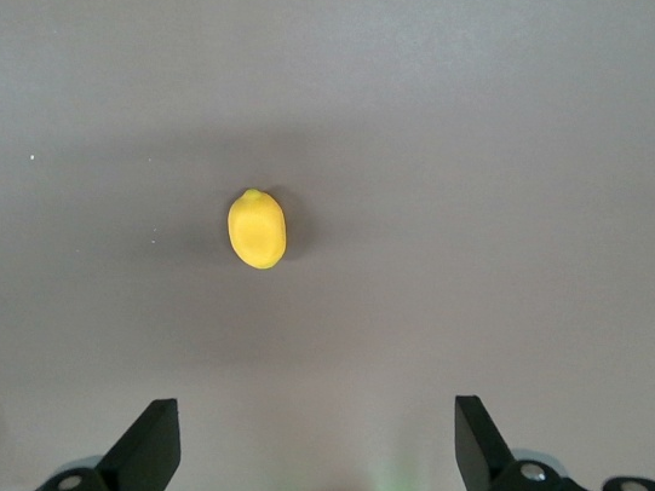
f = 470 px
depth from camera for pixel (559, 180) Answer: 52.8 centimeters
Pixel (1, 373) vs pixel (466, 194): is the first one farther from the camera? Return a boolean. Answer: true
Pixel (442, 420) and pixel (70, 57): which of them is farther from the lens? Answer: pixel (442, 420)
